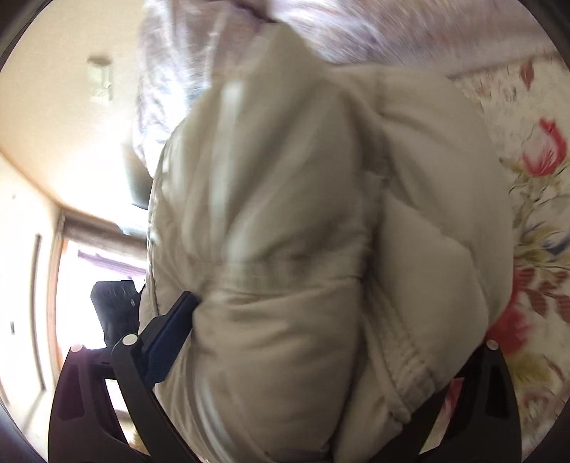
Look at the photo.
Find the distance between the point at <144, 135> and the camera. 38.7 centimeters
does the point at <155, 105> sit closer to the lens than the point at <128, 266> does Yes
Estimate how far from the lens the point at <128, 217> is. 247.4 centimeters
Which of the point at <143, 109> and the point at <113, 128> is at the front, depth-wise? The point at <143, 109>
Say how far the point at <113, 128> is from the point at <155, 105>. 47.5 centimeters
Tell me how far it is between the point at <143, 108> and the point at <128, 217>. 286.4 centimeters
